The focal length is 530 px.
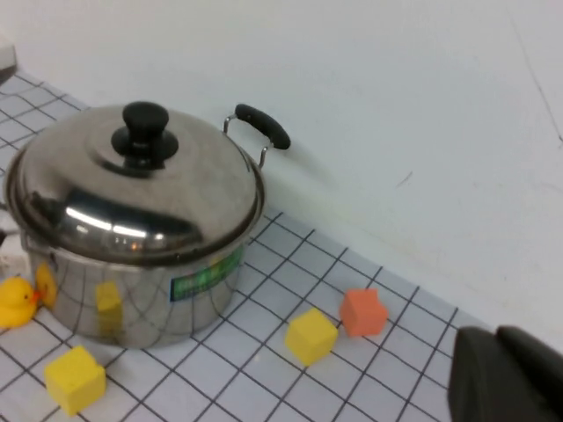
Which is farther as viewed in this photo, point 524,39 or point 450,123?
point 450,123

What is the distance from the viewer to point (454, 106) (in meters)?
0.513

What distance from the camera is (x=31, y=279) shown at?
537 millimetres

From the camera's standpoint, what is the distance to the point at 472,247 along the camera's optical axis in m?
0.579

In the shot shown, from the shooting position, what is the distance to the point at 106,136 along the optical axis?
45.9cm

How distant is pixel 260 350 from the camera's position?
0.535 metres

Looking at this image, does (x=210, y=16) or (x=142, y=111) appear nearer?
(x=142, y=111)

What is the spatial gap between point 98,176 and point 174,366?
0.194 metres

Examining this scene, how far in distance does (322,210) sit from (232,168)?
199mm

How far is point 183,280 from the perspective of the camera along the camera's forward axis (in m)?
0.449

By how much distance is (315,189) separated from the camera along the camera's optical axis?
0.652 metres

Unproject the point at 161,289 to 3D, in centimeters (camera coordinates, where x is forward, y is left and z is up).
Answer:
(44.9, 9.9, -5.6)

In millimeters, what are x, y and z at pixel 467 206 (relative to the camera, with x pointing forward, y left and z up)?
(558, -195, 17)

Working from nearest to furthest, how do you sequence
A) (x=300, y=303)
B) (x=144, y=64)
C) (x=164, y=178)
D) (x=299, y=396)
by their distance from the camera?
1. (x=164, y=178)
2. (x=299, y=396)
3. (x=300, y=303)
4. (x=144, y=64)

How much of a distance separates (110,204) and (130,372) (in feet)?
0.556

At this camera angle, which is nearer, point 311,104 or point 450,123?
point 450,123

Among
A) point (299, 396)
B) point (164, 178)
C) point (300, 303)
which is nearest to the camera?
point (164, 178)

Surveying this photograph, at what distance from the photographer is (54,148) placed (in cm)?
44.6

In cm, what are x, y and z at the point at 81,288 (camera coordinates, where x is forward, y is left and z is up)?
(44.5, 16.5, -5.5)

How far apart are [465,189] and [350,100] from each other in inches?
5.95

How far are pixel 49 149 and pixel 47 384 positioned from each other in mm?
197

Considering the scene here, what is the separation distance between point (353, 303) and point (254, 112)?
0.232 m

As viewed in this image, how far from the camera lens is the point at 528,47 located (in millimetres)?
454
